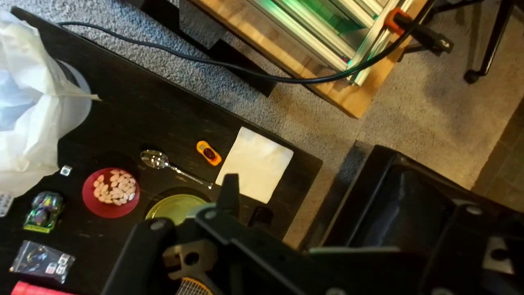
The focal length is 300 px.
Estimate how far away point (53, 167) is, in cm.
43.5
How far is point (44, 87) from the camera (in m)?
0.372
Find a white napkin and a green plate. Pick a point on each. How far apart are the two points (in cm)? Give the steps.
White napkin: at (259, 158), depth ≈ 80.8 cm
Green plate: at (173, 207), depth ≈ 77.5 cm
Gap in the image plane ≈ 25.4 cm
Depth gap = 80.8 - 77.5 = 3.3 cm
Total distance = sqrt(gap in the image plane^2 + depth gap^2) = sqrt(25.4^2 + 3.3^2) = 25.6 cm
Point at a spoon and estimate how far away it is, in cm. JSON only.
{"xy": [155, 159], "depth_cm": 74.3}
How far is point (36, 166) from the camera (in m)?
0.404
